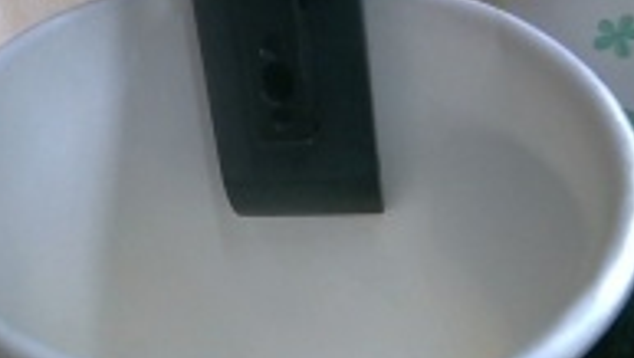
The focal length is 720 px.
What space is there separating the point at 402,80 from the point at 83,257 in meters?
0.046

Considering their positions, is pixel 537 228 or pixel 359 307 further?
pixel 359 307

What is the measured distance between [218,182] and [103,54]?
0.024 metres

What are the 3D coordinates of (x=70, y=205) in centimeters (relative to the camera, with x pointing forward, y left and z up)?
(8.7, 3.1, -0.4)

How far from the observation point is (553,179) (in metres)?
0.078

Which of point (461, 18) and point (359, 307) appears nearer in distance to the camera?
point (461, 18)

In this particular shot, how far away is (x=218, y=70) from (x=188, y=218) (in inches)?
1.00

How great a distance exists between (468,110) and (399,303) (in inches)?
1.13

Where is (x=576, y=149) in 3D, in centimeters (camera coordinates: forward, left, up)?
(7.6, -2.5, 0.3)

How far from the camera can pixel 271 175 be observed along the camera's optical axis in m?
0.090

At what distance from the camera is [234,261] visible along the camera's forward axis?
0.105m

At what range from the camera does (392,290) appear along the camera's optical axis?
10.0 centimetres

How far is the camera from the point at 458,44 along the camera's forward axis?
0.085 meters

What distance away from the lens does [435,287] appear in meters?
0.095

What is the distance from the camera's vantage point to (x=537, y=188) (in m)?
0.081

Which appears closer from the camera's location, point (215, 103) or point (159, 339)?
point (215, 103)

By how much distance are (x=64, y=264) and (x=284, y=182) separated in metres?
0.029

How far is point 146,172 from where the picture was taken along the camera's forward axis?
9.4 centimetres

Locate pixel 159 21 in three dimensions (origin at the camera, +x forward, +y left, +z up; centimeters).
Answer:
(8.9, 2.0, 2.0)

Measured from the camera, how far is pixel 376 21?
0.089 m
